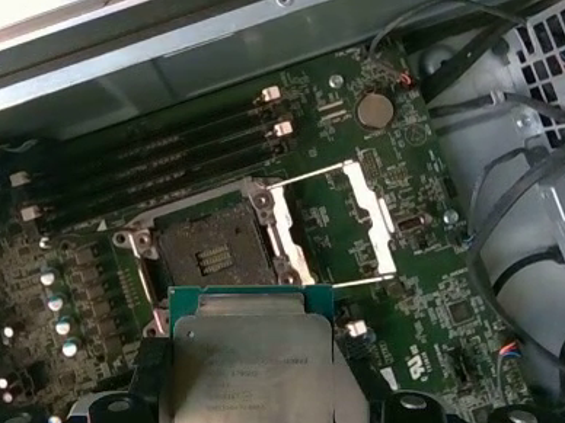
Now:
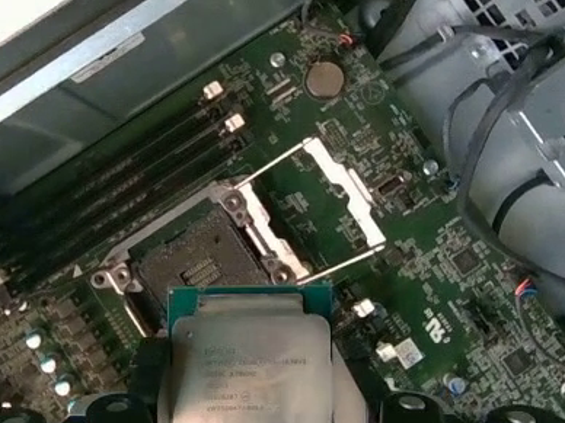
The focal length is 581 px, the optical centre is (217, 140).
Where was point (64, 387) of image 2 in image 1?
[64, 327]
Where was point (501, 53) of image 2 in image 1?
[544, 129]
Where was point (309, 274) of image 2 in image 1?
[314, 283]
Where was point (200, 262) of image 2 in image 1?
[216, 247]
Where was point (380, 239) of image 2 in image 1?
[391, 269]
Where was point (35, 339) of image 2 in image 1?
[49, 277]
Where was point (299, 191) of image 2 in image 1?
[324, 206]
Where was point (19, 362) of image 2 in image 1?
[28, 294]
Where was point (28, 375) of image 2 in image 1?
[33, 308]
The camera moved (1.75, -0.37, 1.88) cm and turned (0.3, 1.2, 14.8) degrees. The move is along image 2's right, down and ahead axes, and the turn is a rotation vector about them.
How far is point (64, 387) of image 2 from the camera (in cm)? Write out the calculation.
In image 1: (64, 327)
Lens distortion: small
Without the rotation = (64, 327) rotated by (-0.3, -1.2, -14.8) degrees = (104, 366)
Disparity in x = 104 - 64 = 40 px
Pixels from centre = 104 - 217 = -113 px
Depth = (focal length × move right - pixels from centre × move ahead) / disparity = (581 × 1.75 - (-113) × 1.88) / 40 = (1016.75 - (-212.44)) / 40 = 1229.19 / 40 = 30.7 cm
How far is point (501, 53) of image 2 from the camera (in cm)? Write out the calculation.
In image 1: (544, 129)
Lens distortion: small
Without the rotation = (544, 129) rotated by (-0.3, -1.2, -14.8) degrees = (515, 51)
Disparity in x = 515 - 501 = 14 px
Pixels from centre = 515 - 217 = 298 px
Depth = (focal length × move right - pixels from centre × move ahead) / disparity = (581 × 1.75 - 298 × 1.88) / 14 = (1016.75 - 560.24) / 14 = 456.51 / 14 = 32.6 cm
